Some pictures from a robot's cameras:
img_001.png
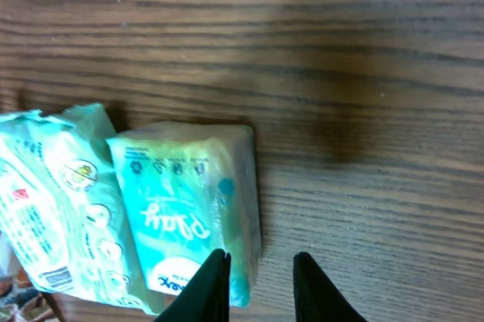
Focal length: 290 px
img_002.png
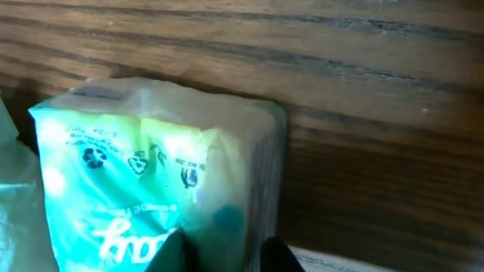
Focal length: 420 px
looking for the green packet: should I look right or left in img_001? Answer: left
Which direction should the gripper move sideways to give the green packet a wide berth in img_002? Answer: right
